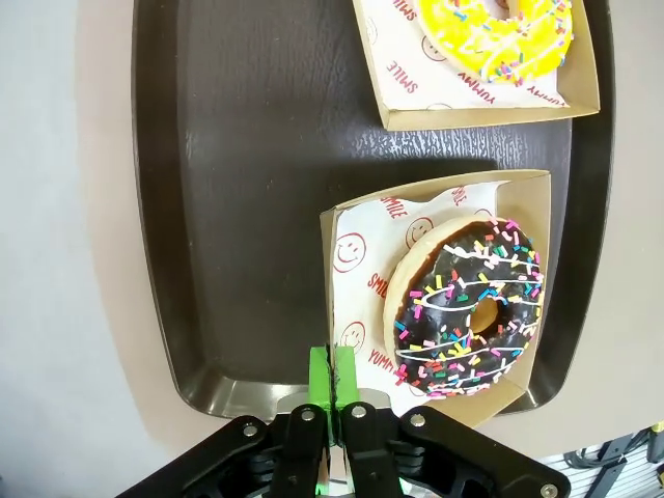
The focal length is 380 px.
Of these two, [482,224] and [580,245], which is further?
[580,245]

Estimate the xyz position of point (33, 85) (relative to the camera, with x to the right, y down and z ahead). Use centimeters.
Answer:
(-22.9, -13.0, 20.2)

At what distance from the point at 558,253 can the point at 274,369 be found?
0.719 feet

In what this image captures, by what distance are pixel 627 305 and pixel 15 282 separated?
0.552m

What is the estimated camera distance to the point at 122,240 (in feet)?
0.782

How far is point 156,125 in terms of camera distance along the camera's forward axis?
0.652 feet

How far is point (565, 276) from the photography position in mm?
224

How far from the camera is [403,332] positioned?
157 mm

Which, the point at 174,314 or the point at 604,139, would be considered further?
the point at 174,314

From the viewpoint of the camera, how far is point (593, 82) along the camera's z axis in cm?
15.8

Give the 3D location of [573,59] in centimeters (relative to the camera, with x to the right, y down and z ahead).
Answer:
(14.1, -11.3, 16.4)

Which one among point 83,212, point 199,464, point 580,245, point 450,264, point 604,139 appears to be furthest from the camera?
point 83,212

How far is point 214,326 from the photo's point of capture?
0.836ft

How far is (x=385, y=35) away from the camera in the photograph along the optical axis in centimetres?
18.1

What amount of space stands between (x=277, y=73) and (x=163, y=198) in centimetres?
10.2

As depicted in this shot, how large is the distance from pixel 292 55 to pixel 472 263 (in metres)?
0.151

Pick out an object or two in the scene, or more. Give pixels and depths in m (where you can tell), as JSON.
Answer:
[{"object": "cardboard box", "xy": [353, 223]}, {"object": "yellow donut", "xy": [496, 29], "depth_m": 0.151}]

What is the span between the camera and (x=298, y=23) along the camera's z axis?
190mm
